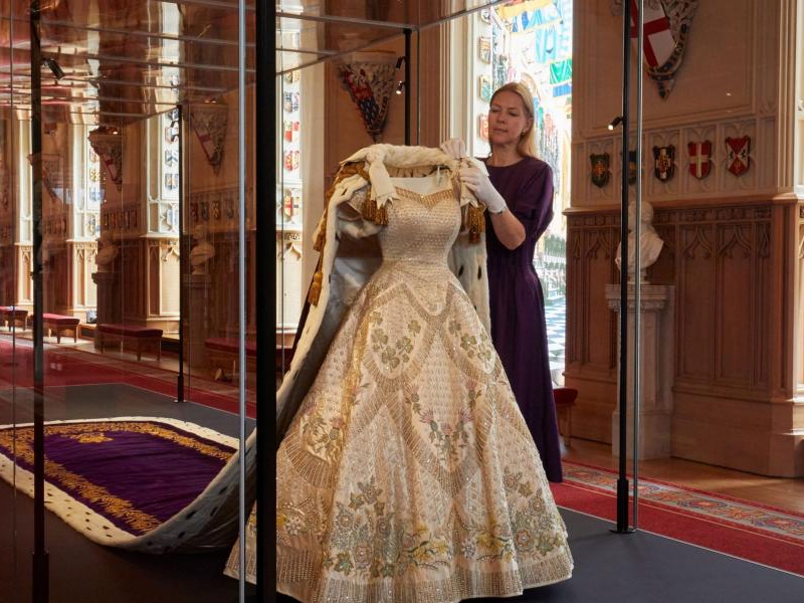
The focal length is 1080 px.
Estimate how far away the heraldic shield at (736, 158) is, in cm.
584.0
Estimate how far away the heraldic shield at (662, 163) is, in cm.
623.2
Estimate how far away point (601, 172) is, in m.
5.69
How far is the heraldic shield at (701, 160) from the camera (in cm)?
604.3
